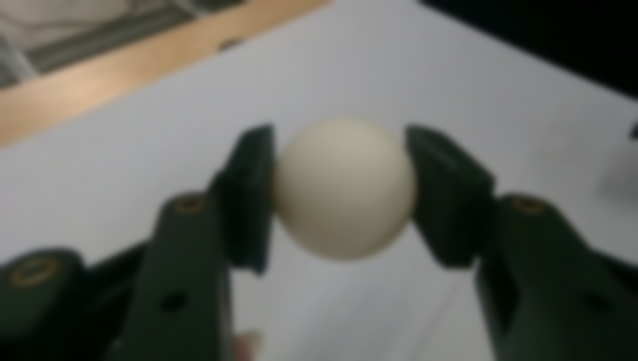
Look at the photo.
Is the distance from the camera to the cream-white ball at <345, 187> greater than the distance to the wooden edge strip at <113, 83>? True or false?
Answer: False.
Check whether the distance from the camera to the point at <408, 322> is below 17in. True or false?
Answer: True.
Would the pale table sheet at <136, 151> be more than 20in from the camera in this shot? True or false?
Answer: False.
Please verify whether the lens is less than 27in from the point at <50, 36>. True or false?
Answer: False.
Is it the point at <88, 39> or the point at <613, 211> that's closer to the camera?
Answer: The point at <613, 211>.
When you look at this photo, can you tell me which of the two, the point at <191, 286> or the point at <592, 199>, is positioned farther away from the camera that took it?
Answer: The point at <592, 199>.
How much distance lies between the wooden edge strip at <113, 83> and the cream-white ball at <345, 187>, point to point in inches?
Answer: 13.0in.
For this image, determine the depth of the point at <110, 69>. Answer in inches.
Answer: 13.3in.
